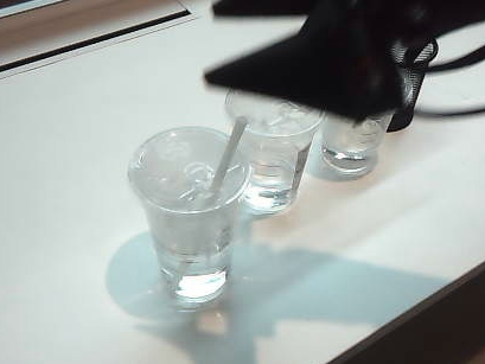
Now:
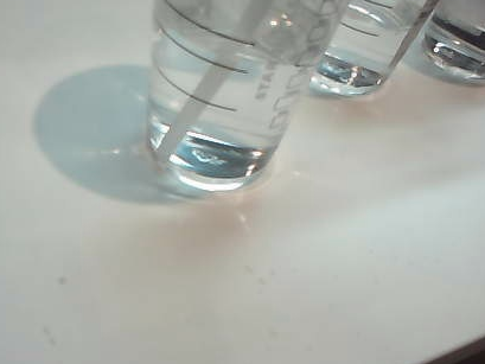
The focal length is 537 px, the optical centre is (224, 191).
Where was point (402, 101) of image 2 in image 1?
[308, 206]
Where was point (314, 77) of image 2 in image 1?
[252, 207]
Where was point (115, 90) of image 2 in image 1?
[142, 250]
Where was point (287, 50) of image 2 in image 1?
[213, 251]
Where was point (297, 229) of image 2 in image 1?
[247, 313]
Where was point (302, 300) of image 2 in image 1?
[251, 353]
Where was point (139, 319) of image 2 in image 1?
out of view
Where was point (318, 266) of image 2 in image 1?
[258, 332]
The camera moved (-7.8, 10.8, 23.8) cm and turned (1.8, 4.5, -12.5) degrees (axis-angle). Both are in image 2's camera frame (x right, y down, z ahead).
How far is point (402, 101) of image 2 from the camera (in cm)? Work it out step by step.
Same point in image 1: (308, 206)
Lens distortion: small
With the camera's turn undone = (308, 206) rotated by (-1.8, -4.5, 12.5) degrees = (259, 236)
Shift in x = 259 − 402 = -143 px
Pixels from centre = 259 − 224 = 35 px
Depth = (focal length × move right − pixels from centre × move ahead) ÷ shift = (537 × (-7.8) − 35 × 23.8) ÷ (-143) = (-4188.6 − 833) ÷ (-143) = -5021.6 ÷ (-143) = 35.1 cm
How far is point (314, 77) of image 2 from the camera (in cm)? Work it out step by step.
Same point in image 1: (252, 207)
Lens distortion: small
With the camera's turn undone = (252, 207) rotated by (-1.8, -4.5, 12.5) degrees = (204, 225)
Shift in y = 225 − 77 = 148 px
Pixels from centre = 225 − 191 = 34 px
Depth = (focal length × move down − pixels from centre × move ahead) ÷ shift = (537 × 10.8 − 34 × 23.8) ÷ 148 = (5799.6 − 809.2) ÷ 148 = 4990.4 ÷ 148 = 33.7 cm
